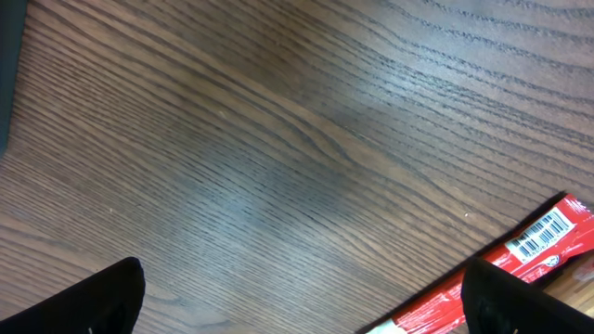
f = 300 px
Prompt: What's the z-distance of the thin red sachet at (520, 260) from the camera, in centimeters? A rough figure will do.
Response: 17 centimeters

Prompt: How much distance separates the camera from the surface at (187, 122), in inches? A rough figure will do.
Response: 7 inches

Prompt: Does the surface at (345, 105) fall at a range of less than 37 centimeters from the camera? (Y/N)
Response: Y

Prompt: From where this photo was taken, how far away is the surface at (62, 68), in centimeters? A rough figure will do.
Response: 16 centimeters

